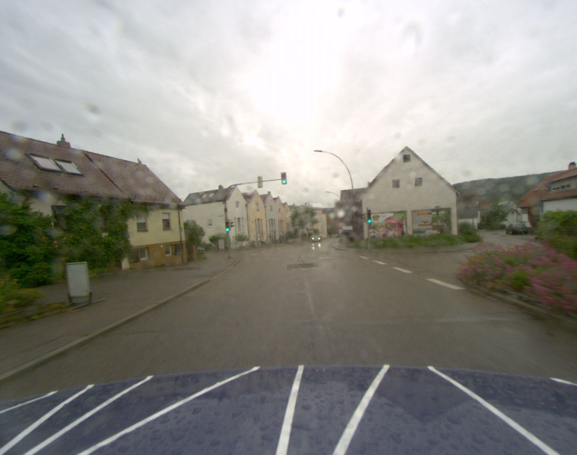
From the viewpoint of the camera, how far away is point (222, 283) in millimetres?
10002

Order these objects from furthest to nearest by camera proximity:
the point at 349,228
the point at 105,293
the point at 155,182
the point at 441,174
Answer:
the point at 349,228, the point at 441,174, the point at 155,182, the point at 105,293

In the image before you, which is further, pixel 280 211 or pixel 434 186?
pixel 280 211

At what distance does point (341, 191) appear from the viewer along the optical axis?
149 feet

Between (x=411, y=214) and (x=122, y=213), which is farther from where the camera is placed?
(x=411, y=214)

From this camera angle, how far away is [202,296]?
771 centimetres

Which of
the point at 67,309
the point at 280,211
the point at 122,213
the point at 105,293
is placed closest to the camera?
the point at 67,309

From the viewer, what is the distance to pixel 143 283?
10.3 meters

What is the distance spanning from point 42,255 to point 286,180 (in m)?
14.5

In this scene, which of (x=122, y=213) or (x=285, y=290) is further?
(x=122, y=213)

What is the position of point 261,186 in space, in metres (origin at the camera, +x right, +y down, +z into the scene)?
(-2.12, -3.38, 21.13)

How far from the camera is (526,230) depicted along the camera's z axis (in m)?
31.3

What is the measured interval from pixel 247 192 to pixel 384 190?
29114 millimetres

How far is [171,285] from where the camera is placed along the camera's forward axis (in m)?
9.49

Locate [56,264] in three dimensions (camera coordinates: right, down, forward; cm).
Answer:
(-1030, 168, 1181)

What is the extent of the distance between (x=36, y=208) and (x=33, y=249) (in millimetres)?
1855

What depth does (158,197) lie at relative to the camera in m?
17.9

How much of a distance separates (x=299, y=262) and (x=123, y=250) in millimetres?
10175

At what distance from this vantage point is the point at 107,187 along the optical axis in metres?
15.4

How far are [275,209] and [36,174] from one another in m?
41.5

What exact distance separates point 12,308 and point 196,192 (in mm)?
42472

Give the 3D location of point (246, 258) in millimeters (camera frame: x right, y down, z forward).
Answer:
(-3484, 2664, 21556)

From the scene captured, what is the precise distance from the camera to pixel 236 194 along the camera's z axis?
41.9 metres
